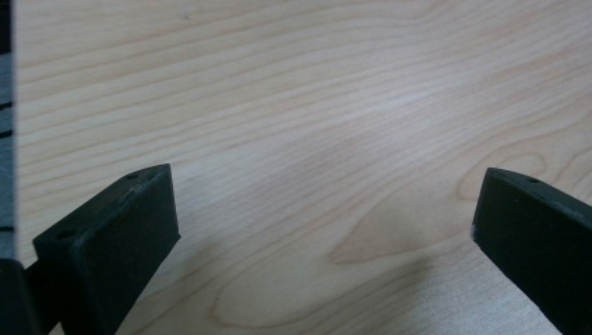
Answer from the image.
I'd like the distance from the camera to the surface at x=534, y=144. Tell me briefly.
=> Approximately 0.131 meters.
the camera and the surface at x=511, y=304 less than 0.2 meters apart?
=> Yes.
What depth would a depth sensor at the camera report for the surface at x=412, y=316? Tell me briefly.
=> Depth: 0.100 meters.
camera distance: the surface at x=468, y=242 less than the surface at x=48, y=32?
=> Yes.
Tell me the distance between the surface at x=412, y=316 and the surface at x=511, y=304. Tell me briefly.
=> Straight line: 0.035 meters.
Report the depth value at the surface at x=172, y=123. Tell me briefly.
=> 0.127 meters.
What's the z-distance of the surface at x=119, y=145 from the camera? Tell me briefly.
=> 0.122 meters.
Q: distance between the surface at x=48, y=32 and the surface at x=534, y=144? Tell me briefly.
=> Approximately 0.233 meters.
